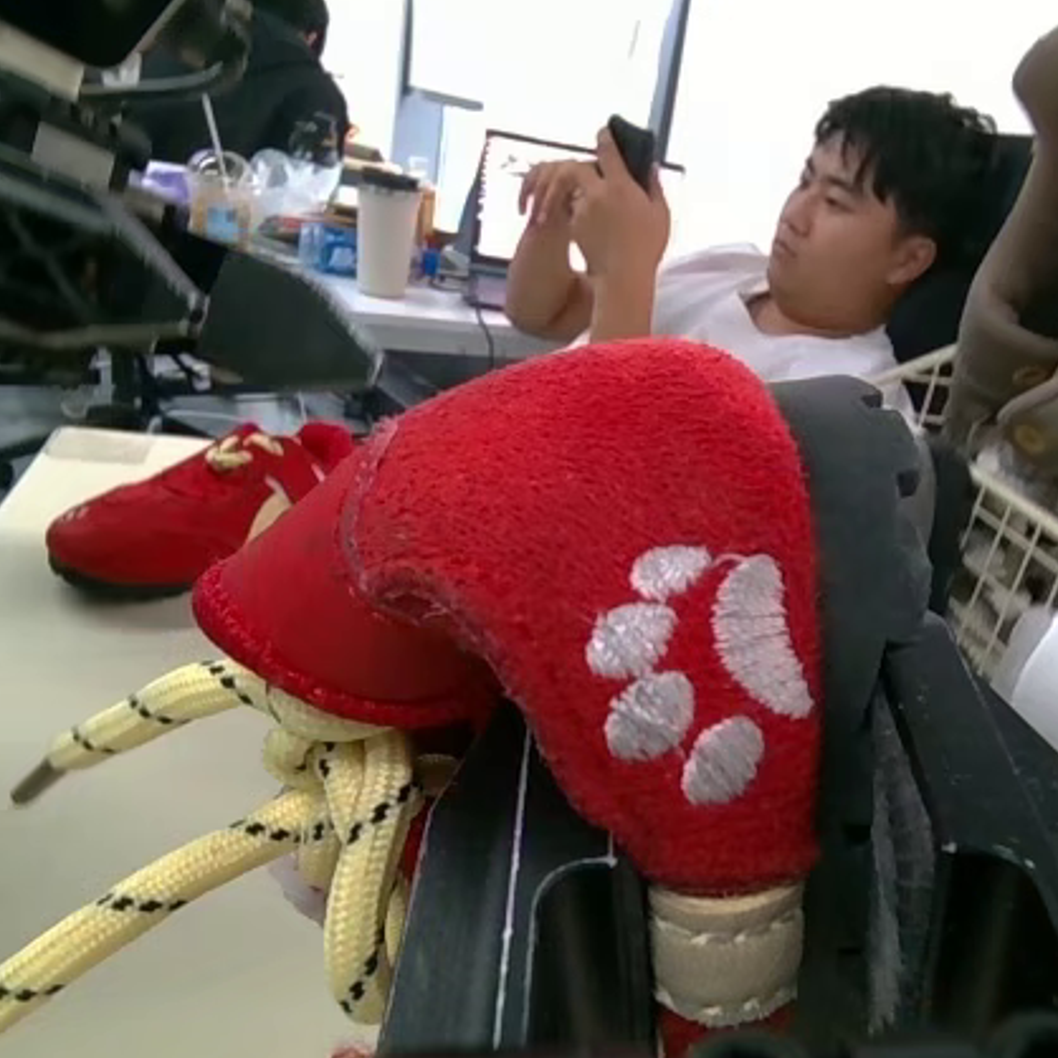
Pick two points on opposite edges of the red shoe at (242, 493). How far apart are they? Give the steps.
Physical size ≈ 16.4 cm
Opposite edges: (67, 580), (353, 439)
Size in pixels = √((353 - 67)² + (580 - 439)²) = 319 px
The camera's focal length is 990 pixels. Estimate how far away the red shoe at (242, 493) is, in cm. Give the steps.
Distance = focal length · physical size / size in pixels = 990 · 16.4 / 319 = 50.9 cm
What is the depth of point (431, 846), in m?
0.06
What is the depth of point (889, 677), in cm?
7.8
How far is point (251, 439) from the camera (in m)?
0.51
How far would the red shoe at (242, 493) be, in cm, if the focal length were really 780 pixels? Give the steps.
Distance = focal length · physical size / size in pixels = 780 · 16.4 / 319 = 40.1 cm
